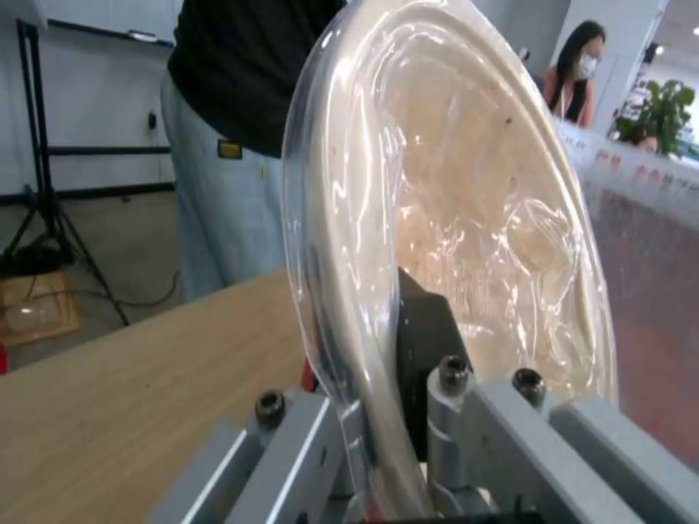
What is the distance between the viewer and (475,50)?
6.80 inches

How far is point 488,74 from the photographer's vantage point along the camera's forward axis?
18.0 cm

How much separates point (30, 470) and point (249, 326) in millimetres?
238

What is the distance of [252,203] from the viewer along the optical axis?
78.1 cm

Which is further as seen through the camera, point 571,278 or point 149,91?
point 149,91

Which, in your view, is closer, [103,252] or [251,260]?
[251,260]

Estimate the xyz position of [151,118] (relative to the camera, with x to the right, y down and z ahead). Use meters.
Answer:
(-1.308, -0.732, 2.320)

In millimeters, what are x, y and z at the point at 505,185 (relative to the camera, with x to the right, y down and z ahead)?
(87, -34, 197)

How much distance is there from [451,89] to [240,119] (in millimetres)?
627

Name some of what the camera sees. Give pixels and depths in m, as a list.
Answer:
- bowl (466, 219): 0.196 m

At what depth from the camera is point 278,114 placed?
2.405ft

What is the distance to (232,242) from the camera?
803mm

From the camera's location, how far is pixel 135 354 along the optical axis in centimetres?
40.1

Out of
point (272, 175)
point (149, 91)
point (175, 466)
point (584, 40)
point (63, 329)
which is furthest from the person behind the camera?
point (149, 91)

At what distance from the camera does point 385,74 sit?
14.5 centimetres

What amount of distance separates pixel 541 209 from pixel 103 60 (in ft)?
8.489

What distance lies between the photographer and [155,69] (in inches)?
89.06

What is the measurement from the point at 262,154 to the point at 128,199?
1986mm
